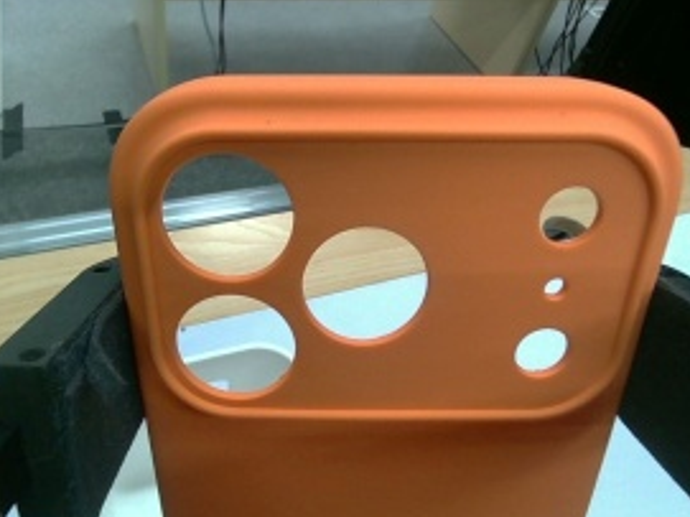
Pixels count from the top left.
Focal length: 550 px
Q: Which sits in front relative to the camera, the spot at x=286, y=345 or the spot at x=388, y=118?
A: In this photo, of the spot at x=286, y=345 and the spot at x=388, y=118, the one closer to the camera is the spot at x=388, y=118.
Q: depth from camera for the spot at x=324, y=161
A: In camera coordinates, the spot at x=324, y=161 has a depth of 6.7 cm.
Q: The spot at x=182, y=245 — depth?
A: Measured from the camera, the spot at x=182, y=245 is 42.1 cm away.
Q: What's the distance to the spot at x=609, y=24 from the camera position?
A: The depth of the spot at x=609, y=24 is 138.3 cm.
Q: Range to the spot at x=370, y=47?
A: The range from the camera to the spot at x=370, y=47 is 207.5 cm.
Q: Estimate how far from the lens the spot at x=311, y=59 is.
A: Relative to the camera, the spot at x=311, y=59 sits at a depth of 194.3 cm.
